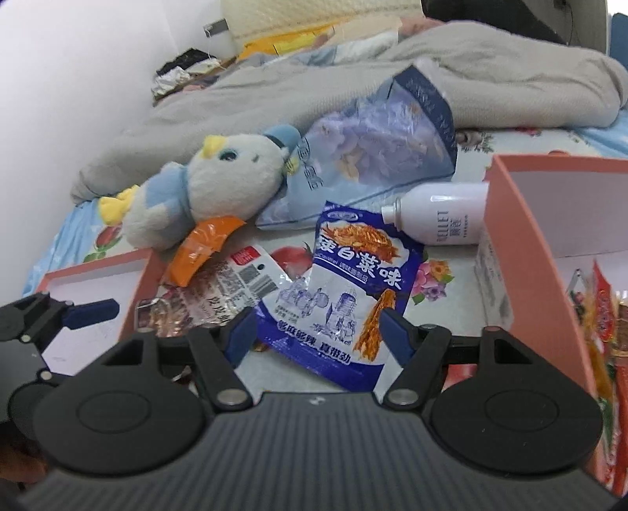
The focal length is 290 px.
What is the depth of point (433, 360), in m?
0.070
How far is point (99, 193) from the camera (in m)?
0.562
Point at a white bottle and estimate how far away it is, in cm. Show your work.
Location: (435, 213)
Opposite edges: (434, 182), (434, 245)
Apparent size = 245 - 182 = 63 px
Real size: about 5.7 cm
Depth = focal length * real size / apparent size = 290 * 5.7 / 63 = 26.2 cm
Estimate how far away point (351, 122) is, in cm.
31.2
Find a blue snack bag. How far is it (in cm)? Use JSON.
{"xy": [321, 320], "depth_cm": 21.6}
